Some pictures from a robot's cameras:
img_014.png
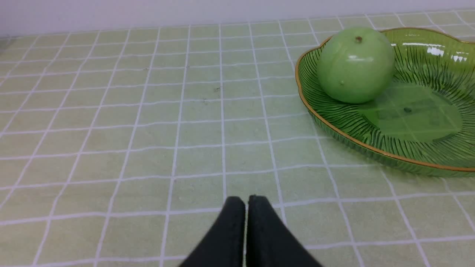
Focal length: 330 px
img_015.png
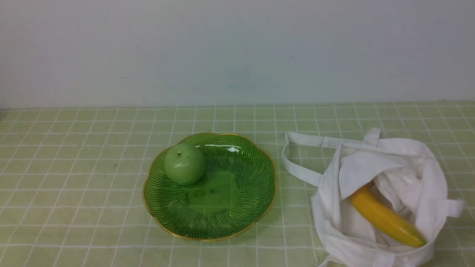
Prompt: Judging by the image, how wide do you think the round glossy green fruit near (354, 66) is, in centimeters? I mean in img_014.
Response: 7.6 cm.

